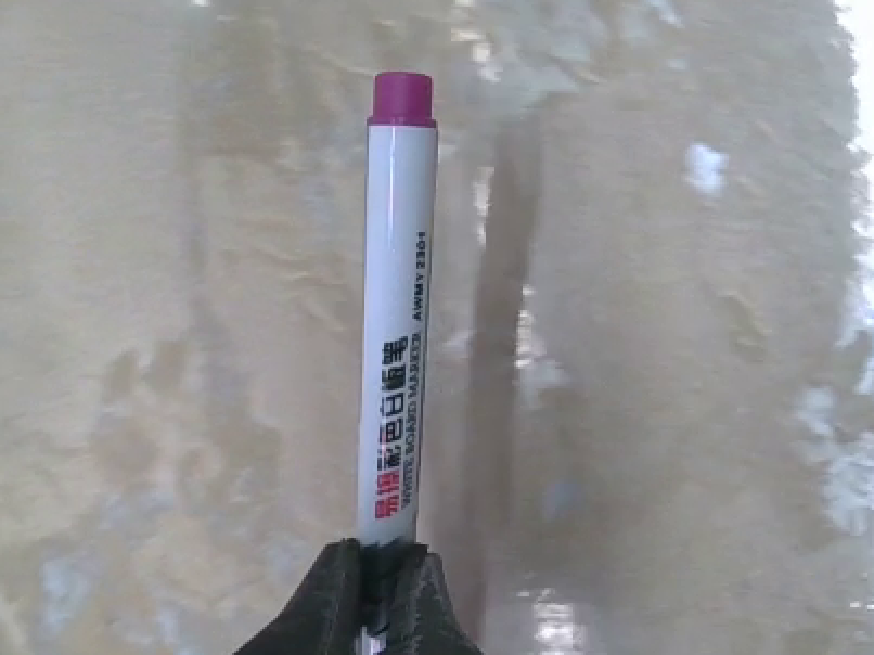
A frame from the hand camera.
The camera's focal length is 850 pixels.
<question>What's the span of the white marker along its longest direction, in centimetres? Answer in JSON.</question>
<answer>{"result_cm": 7.4}</answer>
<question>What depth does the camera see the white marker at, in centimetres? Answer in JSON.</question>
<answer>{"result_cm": 12.4}</answer>
